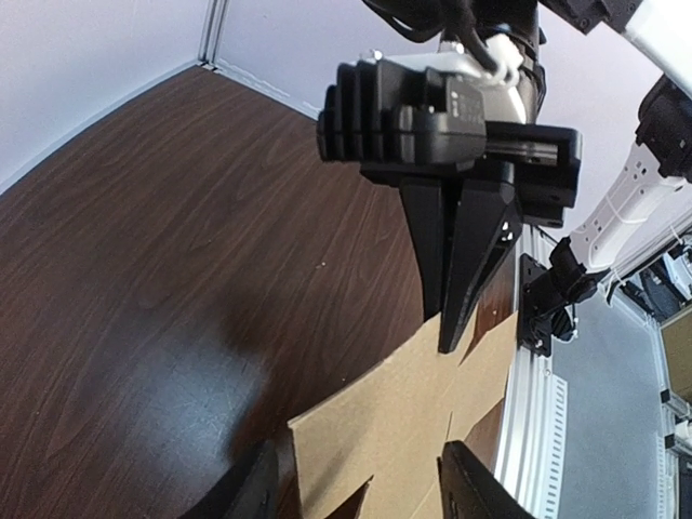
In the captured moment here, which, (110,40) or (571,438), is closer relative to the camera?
(110,40)

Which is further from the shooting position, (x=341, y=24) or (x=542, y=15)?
(x=341, y=24)

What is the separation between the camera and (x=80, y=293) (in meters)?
0.280

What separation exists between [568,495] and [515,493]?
11.5 cm

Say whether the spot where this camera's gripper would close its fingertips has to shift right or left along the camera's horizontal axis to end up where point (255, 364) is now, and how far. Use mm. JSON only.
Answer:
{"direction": "left", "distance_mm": 96}

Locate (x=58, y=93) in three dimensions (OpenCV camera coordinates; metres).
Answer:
(-0.375, -0.224, 0.318)

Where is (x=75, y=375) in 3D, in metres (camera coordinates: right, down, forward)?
(-0.244, 0.092, 0.244)

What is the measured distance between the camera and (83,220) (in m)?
0.315

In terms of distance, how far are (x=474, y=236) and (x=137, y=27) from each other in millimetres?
548

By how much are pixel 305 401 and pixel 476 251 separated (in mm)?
256

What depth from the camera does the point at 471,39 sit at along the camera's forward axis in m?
0.065

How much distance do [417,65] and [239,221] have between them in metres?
0.369

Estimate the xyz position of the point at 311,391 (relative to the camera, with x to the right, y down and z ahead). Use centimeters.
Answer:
(-4.3, 11.9, 34.3)

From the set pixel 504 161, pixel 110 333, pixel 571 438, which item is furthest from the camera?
pixel 571 438

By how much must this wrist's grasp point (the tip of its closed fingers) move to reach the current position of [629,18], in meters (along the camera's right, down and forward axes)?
(0.137, -0.180, 0.024)

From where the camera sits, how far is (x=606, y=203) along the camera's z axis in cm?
38.2

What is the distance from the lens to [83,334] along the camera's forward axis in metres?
0.265

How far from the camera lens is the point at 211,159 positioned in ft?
1.430

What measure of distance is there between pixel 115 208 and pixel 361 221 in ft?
1.041

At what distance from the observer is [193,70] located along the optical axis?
51.9 cm

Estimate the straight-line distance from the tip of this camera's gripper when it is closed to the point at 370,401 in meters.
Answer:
0.023

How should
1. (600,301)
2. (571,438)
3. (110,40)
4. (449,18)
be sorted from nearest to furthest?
(449,18) → (110,40) → (571,438) → (600,301)

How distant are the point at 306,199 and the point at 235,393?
0.882 ft

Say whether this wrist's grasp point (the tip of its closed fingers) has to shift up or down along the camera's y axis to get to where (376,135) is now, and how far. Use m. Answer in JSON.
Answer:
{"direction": "up", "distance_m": 0.081}

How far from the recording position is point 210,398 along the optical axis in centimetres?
29.5

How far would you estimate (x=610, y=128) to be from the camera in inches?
18.74

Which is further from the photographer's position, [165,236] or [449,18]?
[165,236]
